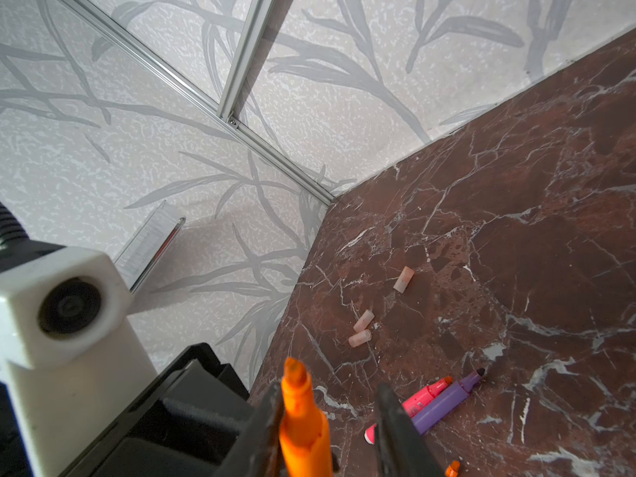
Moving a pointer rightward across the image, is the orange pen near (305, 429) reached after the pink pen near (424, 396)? No
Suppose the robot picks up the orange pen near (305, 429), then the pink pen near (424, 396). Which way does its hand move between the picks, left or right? Right
